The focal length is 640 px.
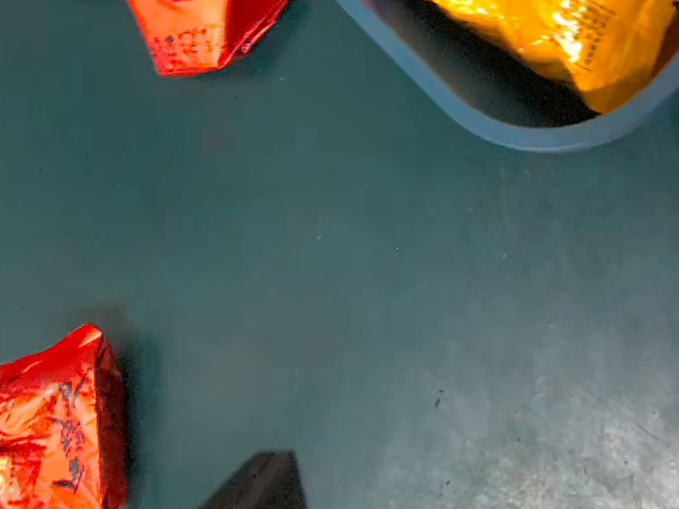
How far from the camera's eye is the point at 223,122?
1.098ft

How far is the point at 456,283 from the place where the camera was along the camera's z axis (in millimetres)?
254

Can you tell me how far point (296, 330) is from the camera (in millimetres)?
307

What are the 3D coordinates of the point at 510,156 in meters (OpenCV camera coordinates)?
(0.066, -0.035, 0.237)

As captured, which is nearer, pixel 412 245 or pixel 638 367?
pixel 638 367

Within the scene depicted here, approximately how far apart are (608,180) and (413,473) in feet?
0.439

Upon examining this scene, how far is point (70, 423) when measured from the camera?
1.196 feet

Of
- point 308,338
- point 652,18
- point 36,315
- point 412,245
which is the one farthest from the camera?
point 36,315

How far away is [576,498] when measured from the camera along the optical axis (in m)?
0.227

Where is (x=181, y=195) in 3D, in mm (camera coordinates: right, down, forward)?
(-74, -30, 353)

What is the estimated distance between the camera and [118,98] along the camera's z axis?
38.4cm

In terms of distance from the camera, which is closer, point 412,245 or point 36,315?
point 412,245

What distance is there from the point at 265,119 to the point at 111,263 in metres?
0.122

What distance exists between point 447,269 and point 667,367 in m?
0.091

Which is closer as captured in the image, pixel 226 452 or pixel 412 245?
pixel 412 245

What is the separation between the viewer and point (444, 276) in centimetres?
25.8

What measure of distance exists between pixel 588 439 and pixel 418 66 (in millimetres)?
137

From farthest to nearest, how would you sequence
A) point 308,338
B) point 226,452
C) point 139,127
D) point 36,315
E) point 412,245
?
point 36,315 > point 139,127 > point 226,452 > point 308,338 > point 412,245

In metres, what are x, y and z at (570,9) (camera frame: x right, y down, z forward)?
(0.064, -0.064, 0.163)

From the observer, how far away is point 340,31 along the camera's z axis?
288 mm

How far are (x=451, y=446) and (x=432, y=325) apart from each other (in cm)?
4.3

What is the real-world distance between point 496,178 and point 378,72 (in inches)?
2.86

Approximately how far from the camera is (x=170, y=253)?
1.173 ft
